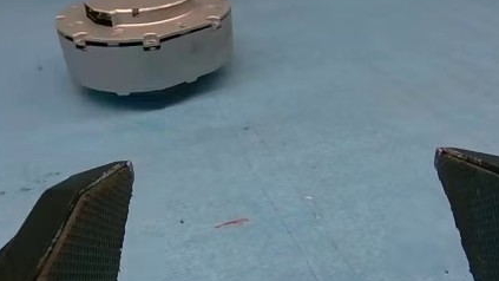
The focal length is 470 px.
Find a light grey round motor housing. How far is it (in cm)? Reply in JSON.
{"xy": [142, 37], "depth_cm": 21.9}
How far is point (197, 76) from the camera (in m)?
0.243
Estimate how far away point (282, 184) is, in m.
0.183
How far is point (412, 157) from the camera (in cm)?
19.4
